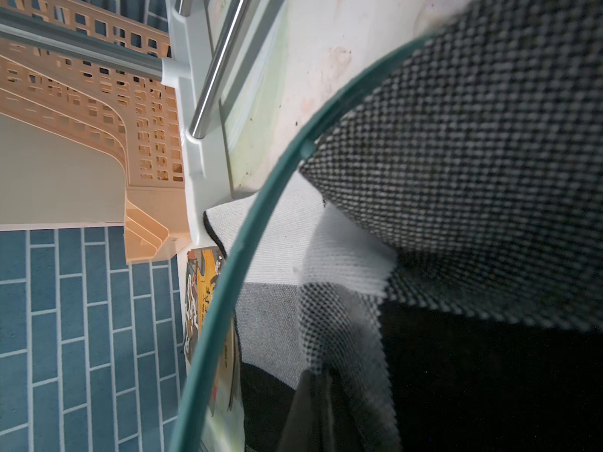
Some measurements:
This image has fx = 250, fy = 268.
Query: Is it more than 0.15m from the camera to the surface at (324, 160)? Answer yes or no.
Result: no
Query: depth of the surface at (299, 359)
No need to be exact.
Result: 0.18m
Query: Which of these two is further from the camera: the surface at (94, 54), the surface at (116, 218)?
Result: the surface at (116, 218)
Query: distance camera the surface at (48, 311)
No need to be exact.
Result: 0.53m
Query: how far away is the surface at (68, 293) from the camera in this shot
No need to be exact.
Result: 0.56m
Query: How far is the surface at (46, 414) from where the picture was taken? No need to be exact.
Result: 0.50m
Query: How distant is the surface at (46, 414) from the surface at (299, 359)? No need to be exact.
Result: 0.64m
